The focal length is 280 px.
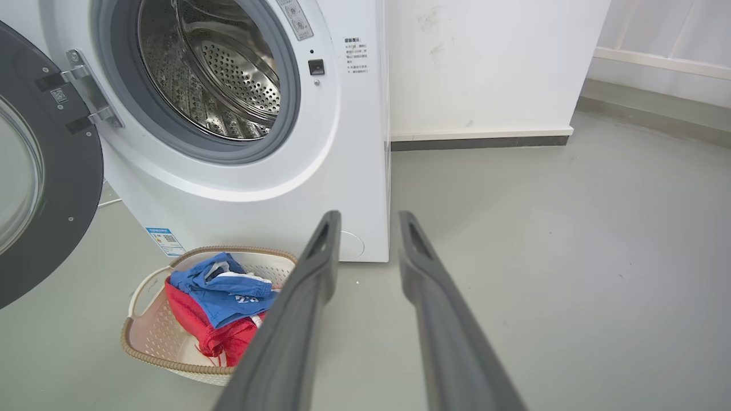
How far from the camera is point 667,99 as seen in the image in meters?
1.158

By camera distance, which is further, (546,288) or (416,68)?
(416,68)

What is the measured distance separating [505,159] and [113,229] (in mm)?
1408

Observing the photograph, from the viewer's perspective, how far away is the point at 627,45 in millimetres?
1160

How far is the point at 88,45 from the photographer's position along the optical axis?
0.434 metres

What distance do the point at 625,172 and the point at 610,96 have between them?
1.788 ft

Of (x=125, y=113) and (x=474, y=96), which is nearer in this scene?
(x=125, y=113)

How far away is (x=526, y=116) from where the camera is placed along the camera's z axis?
3.340 ft

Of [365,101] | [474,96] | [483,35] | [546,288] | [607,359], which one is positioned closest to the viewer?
[365,101]

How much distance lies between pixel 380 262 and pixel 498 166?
0.614 meters

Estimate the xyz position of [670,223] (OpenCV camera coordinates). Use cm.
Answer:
(84.2, 5.7, 72.6)

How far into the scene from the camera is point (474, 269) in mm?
688

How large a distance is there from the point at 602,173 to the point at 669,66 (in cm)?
69.1

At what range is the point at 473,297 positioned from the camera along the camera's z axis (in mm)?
633

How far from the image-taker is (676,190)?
0.817m

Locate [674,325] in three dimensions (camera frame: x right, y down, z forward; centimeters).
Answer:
(63.2, 25.0, 53.1)

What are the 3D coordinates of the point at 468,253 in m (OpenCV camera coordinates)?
(0.274, 0.132, 0.729)

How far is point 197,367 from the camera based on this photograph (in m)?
0.421

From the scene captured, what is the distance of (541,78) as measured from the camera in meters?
0.935

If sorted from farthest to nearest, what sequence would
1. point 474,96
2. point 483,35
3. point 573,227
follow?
point 474,96 > point 483,35 > point 573,227

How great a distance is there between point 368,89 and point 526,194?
0.700 metres

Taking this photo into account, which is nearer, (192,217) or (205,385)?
(205,385)

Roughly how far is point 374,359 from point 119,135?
2.191 ft
